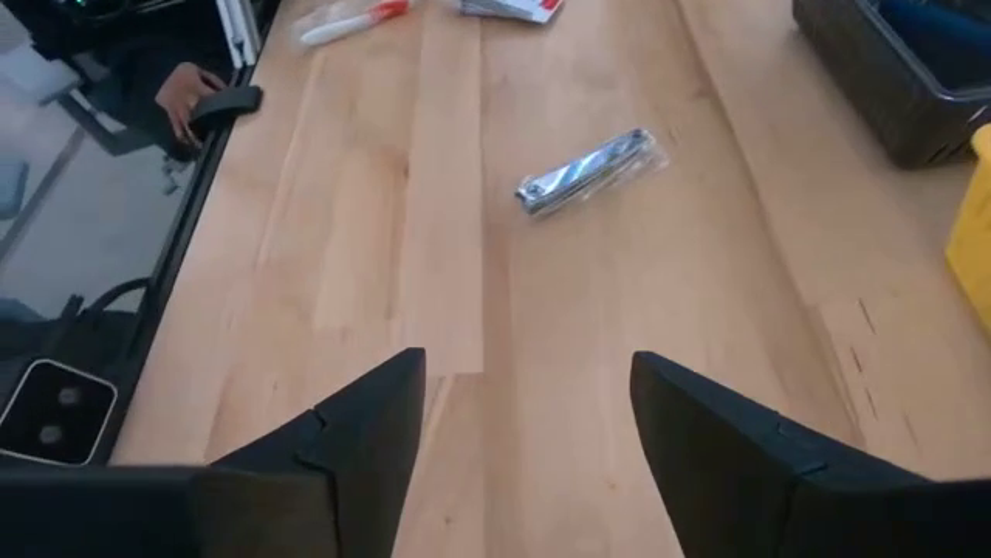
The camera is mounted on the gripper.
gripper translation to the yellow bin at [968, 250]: Right by 0.169 meters / up by 0.001 meters / forward by 0.085 meters.
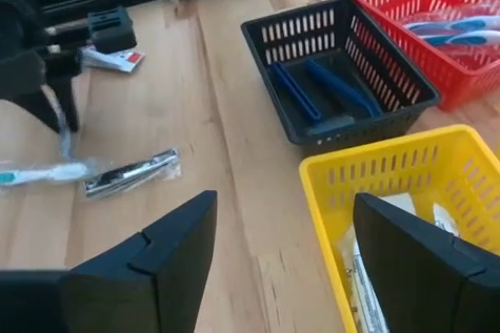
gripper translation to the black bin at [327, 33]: Right by 0.057 meters / up by 0.041 meters / forward by 0.265 meters.
